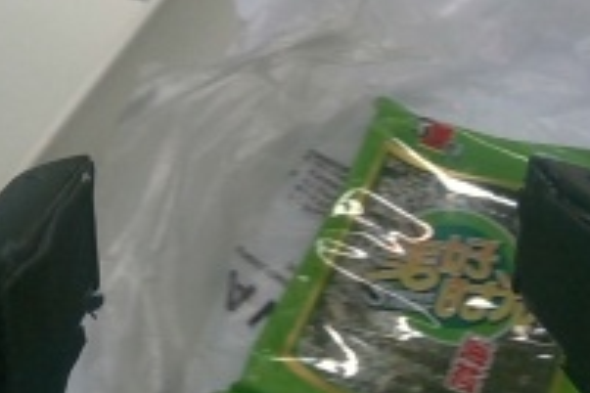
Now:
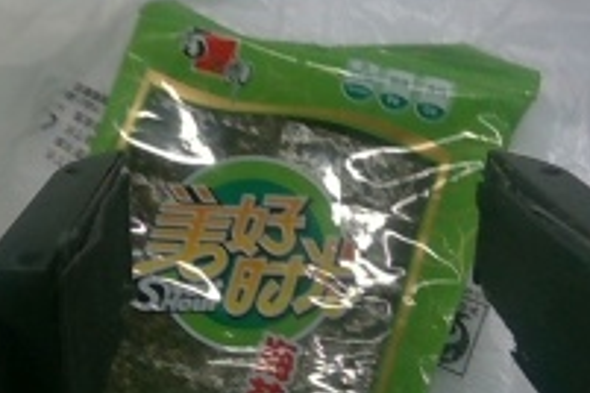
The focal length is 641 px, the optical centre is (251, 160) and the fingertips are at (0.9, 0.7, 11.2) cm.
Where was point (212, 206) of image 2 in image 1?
[427, 240]
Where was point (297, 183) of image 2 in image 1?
[494, 231]
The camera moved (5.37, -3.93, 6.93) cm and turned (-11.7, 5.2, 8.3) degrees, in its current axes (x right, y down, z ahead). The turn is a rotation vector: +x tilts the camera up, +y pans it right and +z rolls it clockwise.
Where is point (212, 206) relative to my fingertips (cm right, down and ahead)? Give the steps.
Match in image 1: (427, 240)
Lens distortion: small
With the camera's turn undone = (427, 240) rotated by (11.7, -5.2, -8.3) degrees = (366, 87)
Shift in x = 366 − 212 = 154 px
Pixels from centre = 366 − 251 = 115 px
Depth = (focal length × move right − pixels from centre × move ahead) ÷ shift = (641 × 5.37 − 115 × 6.93) ÷ 154 = (3442.17 − 796.95) ÷ 154 = 2645.22 ÷ 154 = 17.2 cm
Right of the camera = (x − centre x) × depth ÷ focal length = (212 − 251) × 17.2 ÷ 641 = -1.0 cm
Down from the camera = (y − centre y) × depth ÷ focal length = (206 − 160) × 17.2 ÷ 641 = 1.2 cm
From the fingertips = (right, down, depth) − fingertips = (-1.0, 1.2, 17.2) − (0.9, 0.7, 11.2) = (-1.9, 0.5, 6.0) cm
Is that point where the fingertips would close? no
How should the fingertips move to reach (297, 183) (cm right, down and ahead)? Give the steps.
Match in image 1: (494, 231)
Lens distortion: small
With the camera's turn undone = (494, 231) rotated by (11.7, -5.2, -8.3) degrees = (428, 69)
Shift in x = 428 − 297 = 131 px
Pixels from centre = 428 − 251 = 177 px
Depth = (focal length × move right − pixels from centre × move ahead) ÷ shift = (641 × 5.37 − 177 × 6.93) ÷ 131 = (3442.17 − 1226.61) ÷ 131 = 2215.56 ÷ 131 = 16.9 cm
Right of the camera = (x − centre x) × depth ÷ focal length = (297 − 251) × 16.9 ÷ 641 = 1.2 cm
Down from the camera = (y − centre y) × depth ÷ focal length = (183 − 160) × 16.9 ÷ 641 = 0.6 cm
From the fingertips = (right, down, depth) − fingertips = (1.2, 0.6, 16.9) − (0.9, 0.7, 11.2) = (0.3, -0.1, 5.7) cm
Is that point where the fingertips would close? no
